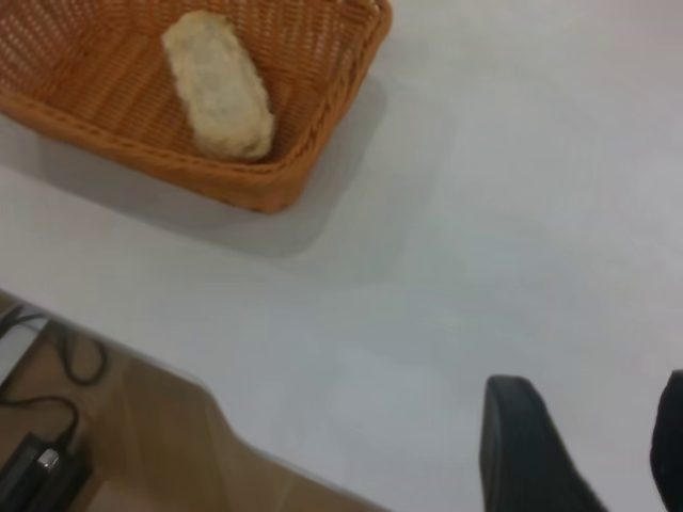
Prompt: Please report the distance between the lens and the spot at (655,380). Answer in inches. Return JSON.
Response: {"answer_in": 17.3}

Prompt: How far apart are the spot at (324,188) and the spot at (201,153) in real space, point to point (inches)? Return JSON.
Response: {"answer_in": 3.9}

Prompt: Give me the direct distance from the spot at (526,323) to the spot at (412,434). Answer in inches. Return JSON.
Response: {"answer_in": 4.5}

Prompt: Does the camera see the spot at (353,166) at a greater distance than the spot at (100,412)? Return JSON.
Response: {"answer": false}

Prompt: Camera-to-spot at (201,153) range (inches)? Return JSON.
Response: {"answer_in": 19.9}

Prompt: Tell me if the spot at (324,188) is nearer to the camera than 40 inches. Return JSON.
Response: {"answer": true}

Prompt: Checking: how far is the spot at (412,434) from my camera right now (inches)? Return JSON.
Response: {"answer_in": 16.5}

Prompt: How far does the spot at (526,323) lie from the point of view of this shot (inches)? Return JSON.
Response: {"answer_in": 18.0}

